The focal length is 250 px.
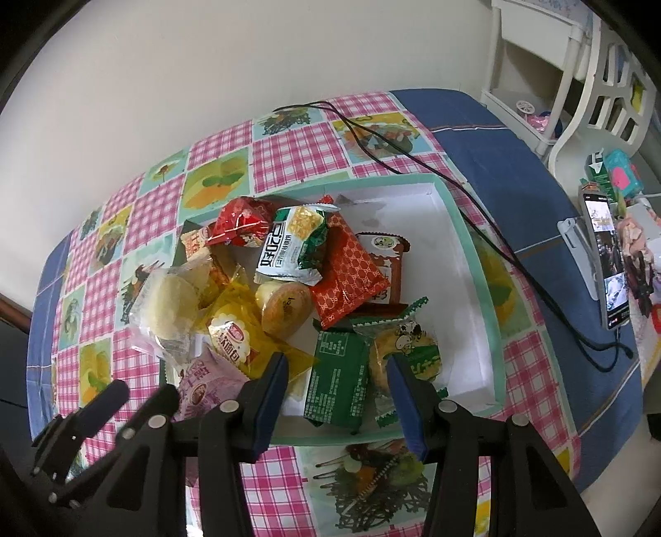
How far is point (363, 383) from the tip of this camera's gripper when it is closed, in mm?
52

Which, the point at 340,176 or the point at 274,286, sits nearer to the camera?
the point at 274,286

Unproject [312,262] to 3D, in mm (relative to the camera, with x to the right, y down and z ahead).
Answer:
(-17, -21, 194)

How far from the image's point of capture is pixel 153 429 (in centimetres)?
5.8

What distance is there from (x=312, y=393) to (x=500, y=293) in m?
0.191

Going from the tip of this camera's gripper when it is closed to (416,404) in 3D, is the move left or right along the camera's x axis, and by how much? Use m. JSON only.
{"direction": "right", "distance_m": 0.026}

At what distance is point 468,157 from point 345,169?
0.565 ft

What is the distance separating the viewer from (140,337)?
0.540 feet

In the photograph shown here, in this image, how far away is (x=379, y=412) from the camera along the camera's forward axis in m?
0.160

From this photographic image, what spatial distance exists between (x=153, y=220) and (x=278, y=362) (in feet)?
1.152

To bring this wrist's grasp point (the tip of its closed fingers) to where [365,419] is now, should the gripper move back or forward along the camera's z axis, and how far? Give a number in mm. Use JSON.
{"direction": "forward", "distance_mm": 40}

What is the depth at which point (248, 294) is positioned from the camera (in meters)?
0.206

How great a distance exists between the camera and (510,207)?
240 mm

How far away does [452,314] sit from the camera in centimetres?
20.2

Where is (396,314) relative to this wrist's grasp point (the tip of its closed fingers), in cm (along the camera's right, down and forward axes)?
(4.6, -1.9, 6.1)

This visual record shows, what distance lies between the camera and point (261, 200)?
0.732ft

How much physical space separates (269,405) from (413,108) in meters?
0.455

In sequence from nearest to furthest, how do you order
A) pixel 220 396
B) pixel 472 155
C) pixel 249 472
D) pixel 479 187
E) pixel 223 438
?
pixel 223 438
pixel 220 396
pixel 249 472
pixel 479 187
pixel 472 155

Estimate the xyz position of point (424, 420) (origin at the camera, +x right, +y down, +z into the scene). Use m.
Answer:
(0.027, 0.040, 0.067)

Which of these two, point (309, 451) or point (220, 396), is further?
point (309, 451)

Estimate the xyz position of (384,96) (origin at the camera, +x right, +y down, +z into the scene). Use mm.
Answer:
(89, -348, 350)

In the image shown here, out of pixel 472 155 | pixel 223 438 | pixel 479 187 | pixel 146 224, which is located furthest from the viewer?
pixel 146 224

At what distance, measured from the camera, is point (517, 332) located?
18.9 centimetres

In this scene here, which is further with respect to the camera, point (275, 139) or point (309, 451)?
point (275, 139)

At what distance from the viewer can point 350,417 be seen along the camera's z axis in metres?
0.160

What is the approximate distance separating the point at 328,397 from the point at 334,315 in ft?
0.198
